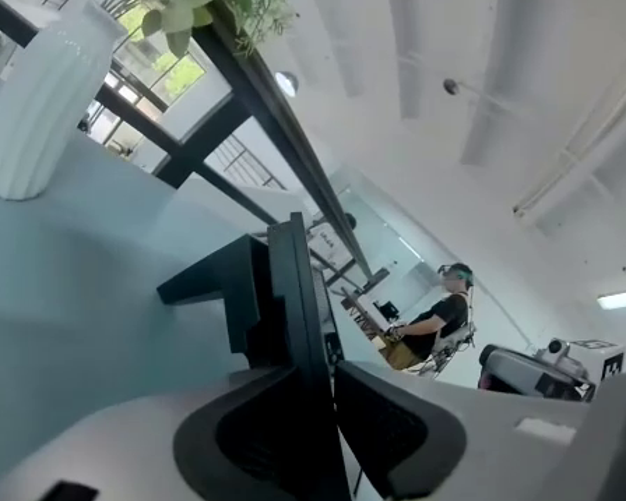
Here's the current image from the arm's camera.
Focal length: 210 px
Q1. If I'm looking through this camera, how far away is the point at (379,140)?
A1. Roughly 363 centimeters from the viewpoint.

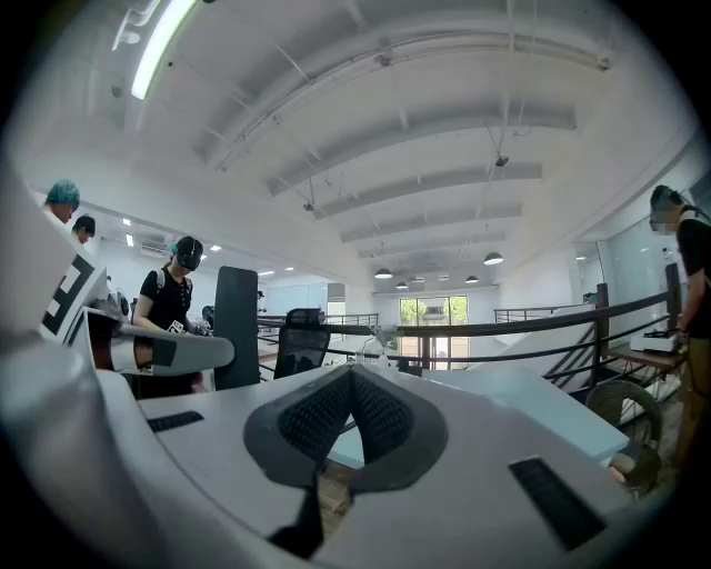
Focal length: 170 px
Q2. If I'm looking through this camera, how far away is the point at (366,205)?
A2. Roughly 380 centimeters from the viewpoint.

